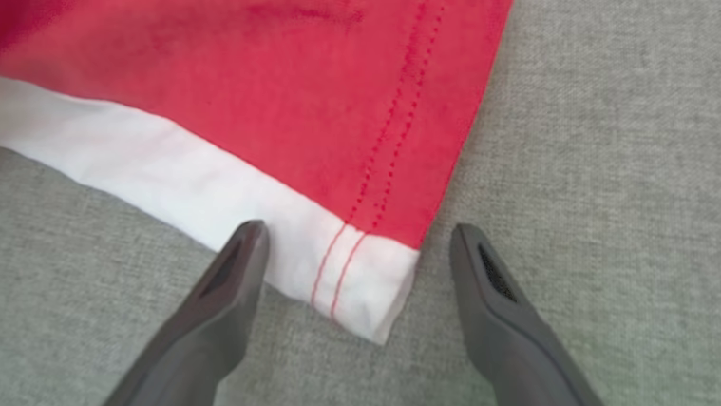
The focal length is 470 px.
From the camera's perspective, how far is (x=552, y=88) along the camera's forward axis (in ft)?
0.37

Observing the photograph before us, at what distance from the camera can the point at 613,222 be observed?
0.10 meters

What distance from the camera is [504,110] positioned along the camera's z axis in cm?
11.3

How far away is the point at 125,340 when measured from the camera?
11.3 cm

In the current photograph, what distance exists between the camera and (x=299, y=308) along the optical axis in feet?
0.34

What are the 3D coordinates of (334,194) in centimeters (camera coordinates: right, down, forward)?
(-0.5, -0.2, 10.1)

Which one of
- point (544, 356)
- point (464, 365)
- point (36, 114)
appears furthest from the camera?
point (36, 114)

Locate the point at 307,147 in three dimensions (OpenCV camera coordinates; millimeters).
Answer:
(-12, -12, 104)

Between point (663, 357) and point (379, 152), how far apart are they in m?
0.07

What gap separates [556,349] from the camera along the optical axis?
74 millimetres

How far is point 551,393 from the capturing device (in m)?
0.07

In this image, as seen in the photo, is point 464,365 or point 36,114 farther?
point 36,114

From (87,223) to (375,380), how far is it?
8.7 centimetres

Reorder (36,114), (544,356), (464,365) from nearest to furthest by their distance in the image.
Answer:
(544,356) → (464,365) → (36,114)

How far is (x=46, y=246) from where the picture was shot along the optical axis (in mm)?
126

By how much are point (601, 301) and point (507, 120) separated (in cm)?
4.5

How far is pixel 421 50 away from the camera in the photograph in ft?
0.30

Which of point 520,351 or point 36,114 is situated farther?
point 36,114

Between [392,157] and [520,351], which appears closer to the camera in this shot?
[520,351]

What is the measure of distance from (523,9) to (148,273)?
0.12 m

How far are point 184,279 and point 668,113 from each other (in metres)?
0.12

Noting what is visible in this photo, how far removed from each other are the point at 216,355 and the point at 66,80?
0.08m

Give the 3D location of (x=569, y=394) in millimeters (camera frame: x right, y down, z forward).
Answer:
(30, 27, 68)
